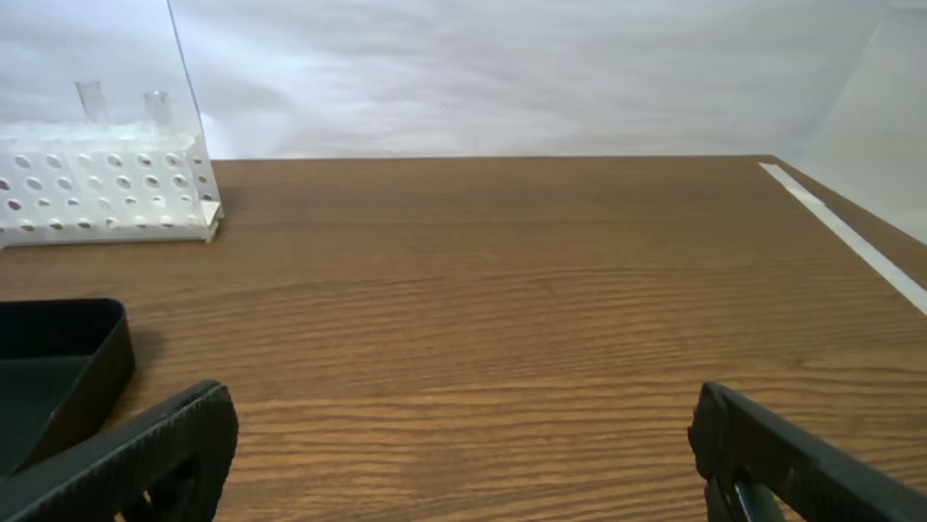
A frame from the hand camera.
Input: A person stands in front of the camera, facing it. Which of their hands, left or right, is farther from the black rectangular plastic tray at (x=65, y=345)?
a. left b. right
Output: a.
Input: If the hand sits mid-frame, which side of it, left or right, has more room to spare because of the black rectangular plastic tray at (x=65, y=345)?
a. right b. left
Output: a.
